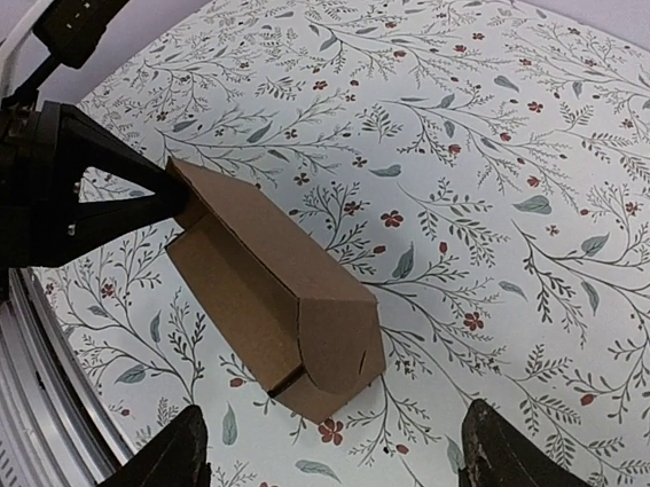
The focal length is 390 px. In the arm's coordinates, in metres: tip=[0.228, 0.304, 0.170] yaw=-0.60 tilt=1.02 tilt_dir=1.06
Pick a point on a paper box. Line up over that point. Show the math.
Paper box: pixel (242, 241)
Going straight down, the gripper lands at: (369, 441)
Gap right in the picture ≈ -0.034 m
Gap up in the picture ≈ 0.066 m
Picture right, in the arm's axes = (cos(yaw), sin(yaw)) = (cos(-0.60), sin(-0.60)) = (0.825, -0.565)
Picture up, in the arm's axes = (-sin(yaw), cos(yaw)) = (0.565, 0.825)
Move = gap right × picture right + gap up × picture up = -0.034 × (0.825, -0.565) + 0.066 × (0.565, 0.825) = (0.009, 0.074) m
Target = tip + move = (0.228, 0.304) + (0.009, 0.074) = (0.237, 0.378) m
Length of the move = √(0.009² + 0.074²) = 0.075 m
Lined up before moving (within 0.02 m)? 0.075 ≥ 0.02, so no
